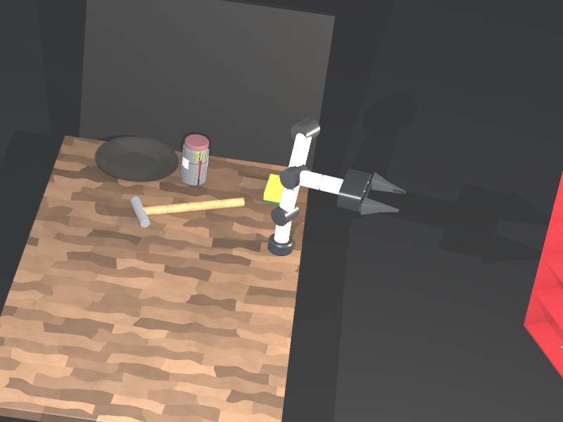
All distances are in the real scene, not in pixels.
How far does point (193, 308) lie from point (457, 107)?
3097 mm

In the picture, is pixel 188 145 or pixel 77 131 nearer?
pixel 188 145

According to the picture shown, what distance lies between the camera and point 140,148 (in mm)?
4770

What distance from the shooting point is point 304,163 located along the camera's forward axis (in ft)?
13.656

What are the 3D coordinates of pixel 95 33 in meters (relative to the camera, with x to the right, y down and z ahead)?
(-0.563, -0.538, 4.996)

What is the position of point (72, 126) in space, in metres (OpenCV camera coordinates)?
(-0.831, -0.335, 6.572)

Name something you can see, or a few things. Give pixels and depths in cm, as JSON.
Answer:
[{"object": "jar", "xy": [195, 160], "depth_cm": 460.0}]

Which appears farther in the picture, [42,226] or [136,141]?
[136,141]

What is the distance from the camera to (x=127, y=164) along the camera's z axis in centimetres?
469.7

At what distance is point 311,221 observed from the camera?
6222mm

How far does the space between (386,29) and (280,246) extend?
3.338 meters

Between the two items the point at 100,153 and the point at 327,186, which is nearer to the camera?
the point at 327,186

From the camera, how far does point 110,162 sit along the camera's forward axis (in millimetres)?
4693

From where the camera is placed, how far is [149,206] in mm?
4506

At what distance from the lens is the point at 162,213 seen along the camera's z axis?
4.510 meters

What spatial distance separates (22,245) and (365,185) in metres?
2.120

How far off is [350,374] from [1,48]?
2419 millimetres

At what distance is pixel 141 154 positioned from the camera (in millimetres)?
4751
